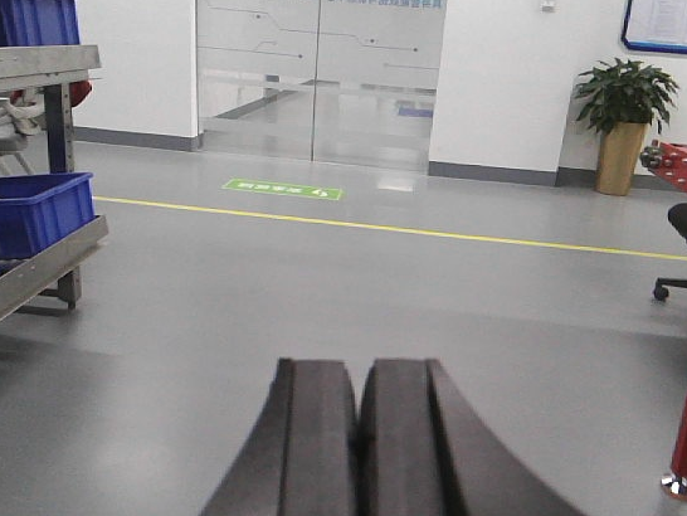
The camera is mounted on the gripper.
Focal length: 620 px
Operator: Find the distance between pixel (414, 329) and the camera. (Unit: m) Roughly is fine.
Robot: 2.25 meters
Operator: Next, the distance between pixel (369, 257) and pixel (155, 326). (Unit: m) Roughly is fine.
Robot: 1.10 meters
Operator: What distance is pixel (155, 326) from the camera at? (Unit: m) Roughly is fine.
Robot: 2.16 meters
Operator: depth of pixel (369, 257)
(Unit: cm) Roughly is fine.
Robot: 291 centimeters
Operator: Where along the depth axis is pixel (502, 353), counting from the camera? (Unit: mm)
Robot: 2124 millimeters
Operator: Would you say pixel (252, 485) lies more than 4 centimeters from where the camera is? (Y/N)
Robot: Y
